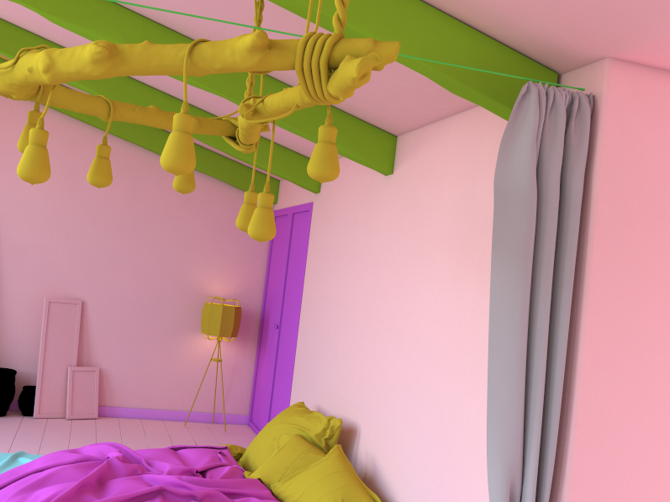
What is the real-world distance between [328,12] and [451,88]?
0.70 meters

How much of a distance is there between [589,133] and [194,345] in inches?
245

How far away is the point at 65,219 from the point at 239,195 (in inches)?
78.5

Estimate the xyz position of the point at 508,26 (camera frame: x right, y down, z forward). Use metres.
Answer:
(0.77, -1.00, 3.32)

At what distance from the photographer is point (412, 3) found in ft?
11.0

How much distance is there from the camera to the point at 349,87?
6.69 ft

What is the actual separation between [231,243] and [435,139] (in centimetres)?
444

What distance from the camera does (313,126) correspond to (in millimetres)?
5287

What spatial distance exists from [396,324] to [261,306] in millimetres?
4059

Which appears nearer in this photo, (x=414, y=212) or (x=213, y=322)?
(x=414, y=212)

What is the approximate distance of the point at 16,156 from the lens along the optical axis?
26.5 ft

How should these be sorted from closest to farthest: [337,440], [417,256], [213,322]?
[417,256] → [337,440] → [213,322]

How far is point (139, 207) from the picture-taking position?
849cm

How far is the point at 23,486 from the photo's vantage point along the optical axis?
460cm

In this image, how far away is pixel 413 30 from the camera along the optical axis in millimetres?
3347

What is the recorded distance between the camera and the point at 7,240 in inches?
317

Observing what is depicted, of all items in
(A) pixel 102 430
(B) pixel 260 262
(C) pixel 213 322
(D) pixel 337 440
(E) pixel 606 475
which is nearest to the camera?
(E) pixel 606 475

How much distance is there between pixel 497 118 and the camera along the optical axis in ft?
13.6

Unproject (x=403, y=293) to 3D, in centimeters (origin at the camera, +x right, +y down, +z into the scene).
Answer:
(46, 28, 506)

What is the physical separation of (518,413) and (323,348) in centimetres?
343

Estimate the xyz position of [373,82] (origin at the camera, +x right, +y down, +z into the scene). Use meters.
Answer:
(0.24, -1.04, 4.59)

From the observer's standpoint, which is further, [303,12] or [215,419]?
[215,419]
